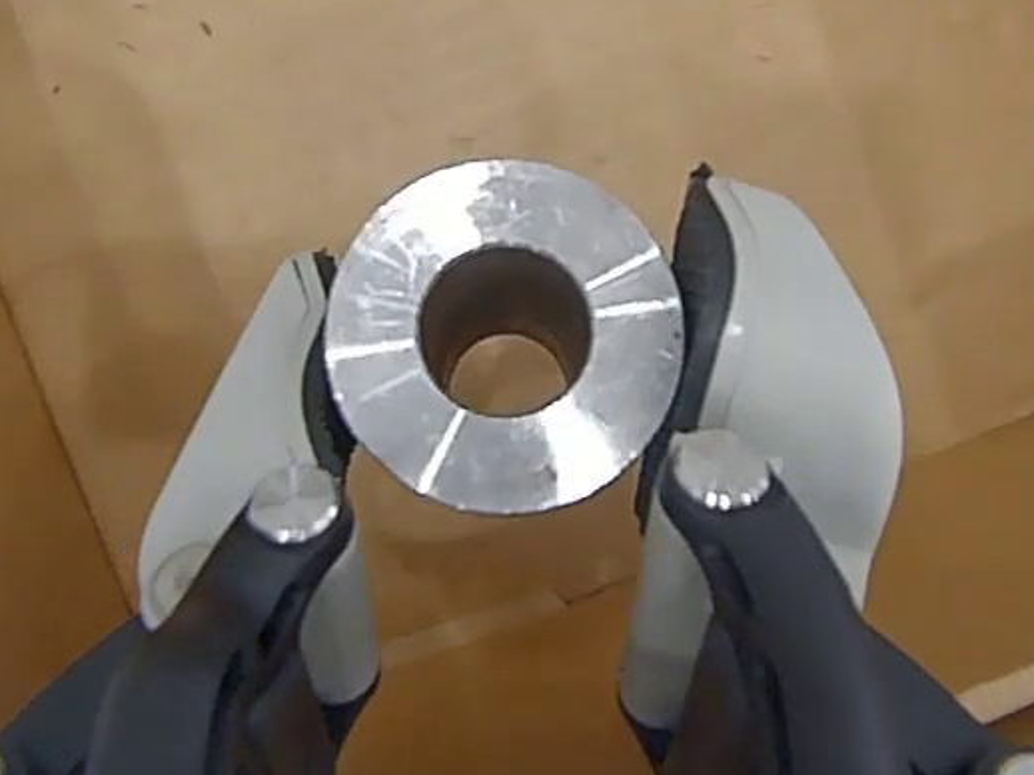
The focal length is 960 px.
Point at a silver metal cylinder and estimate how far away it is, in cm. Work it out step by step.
Position in the image: (488, 250)
Edge pixels: (324, 337), (681, 337)
Apparent size = 681 - 324 = 357 px
Real size ≈ 4.0 cm
Depth = focal length * real size / apparent size = 960 * 4.0 / 357 = 10.8 cm
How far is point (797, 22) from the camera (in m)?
0.174
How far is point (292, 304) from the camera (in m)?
0.111
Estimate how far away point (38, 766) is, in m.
0.072
